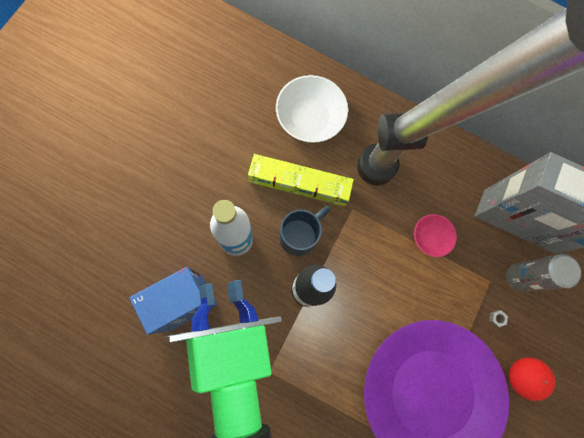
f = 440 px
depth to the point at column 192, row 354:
45.4 cm
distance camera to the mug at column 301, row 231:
80.7 cm
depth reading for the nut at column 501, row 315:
79.1 cm
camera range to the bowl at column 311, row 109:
86.1 cm
